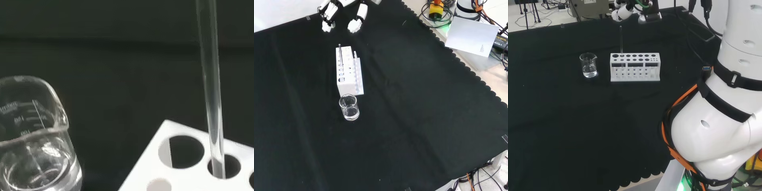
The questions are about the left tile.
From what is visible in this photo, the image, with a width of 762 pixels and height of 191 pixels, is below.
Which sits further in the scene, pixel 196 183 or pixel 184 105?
pixel 184 105

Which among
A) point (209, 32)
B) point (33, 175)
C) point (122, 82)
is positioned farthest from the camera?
point (122, 82)

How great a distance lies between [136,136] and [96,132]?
0.039m

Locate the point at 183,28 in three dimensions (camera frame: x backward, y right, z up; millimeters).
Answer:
(-558, 62, 73)

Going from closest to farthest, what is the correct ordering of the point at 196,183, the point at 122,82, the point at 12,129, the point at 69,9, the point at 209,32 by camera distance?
the point at 209,32, the point at 196,183, the point at 12,129, the point at 122,82, the point at 69,9

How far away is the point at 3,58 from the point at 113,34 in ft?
0.398

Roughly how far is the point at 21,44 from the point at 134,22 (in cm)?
12.6

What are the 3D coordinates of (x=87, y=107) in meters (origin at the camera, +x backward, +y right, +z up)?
(-0.493, -0.038, -0.012)

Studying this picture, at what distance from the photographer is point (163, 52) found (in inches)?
21.05

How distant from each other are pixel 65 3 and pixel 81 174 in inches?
10.21

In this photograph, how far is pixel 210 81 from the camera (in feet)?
0.808

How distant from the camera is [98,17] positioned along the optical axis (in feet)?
1.942

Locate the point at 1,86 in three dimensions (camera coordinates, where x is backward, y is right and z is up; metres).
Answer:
(-0.388, -0.093, 0.006)

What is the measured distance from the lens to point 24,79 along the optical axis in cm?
38.6

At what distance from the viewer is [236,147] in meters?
0.327

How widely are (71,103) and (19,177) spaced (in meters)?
0.131

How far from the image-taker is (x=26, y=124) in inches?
16.58

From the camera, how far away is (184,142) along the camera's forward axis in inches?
14.10

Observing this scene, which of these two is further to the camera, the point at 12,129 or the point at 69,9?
the point at 69,9

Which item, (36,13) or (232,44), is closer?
(232,44)

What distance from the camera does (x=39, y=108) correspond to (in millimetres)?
409

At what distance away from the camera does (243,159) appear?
318 mm

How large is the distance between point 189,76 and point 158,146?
18.2 cm
